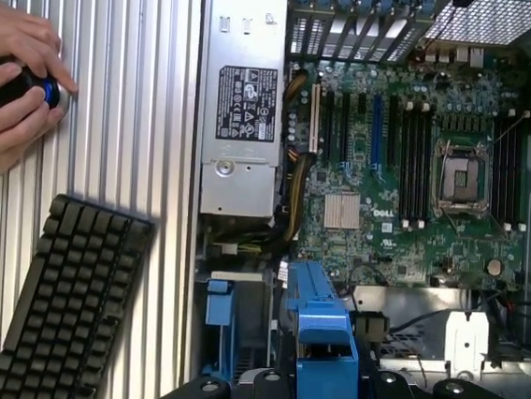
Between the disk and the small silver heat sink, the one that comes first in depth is the disk.
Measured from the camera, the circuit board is 47.7cm away.
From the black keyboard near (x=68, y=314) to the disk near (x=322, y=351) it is 43.8cm.
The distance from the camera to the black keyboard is 43.9cm.
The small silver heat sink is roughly 4.5cm across.
